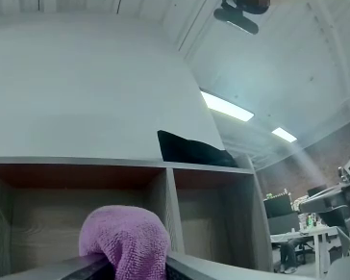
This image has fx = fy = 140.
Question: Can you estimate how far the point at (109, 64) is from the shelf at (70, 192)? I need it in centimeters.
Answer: 54

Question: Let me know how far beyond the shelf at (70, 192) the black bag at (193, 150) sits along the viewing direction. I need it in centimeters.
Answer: 13

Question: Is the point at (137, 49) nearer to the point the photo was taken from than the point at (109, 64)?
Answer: no

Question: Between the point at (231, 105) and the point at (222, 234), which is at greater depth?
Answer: point at (231, 105)

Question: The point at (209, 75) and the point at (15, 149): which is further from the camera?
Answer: point at (209, 75)

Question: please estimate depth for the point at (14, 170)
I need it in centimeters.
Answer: 13

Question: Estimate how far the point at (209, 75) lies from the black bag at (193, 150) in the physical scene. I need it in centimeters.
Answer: 203

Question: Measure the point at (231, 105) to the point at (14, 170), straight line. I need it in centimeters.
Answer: 219

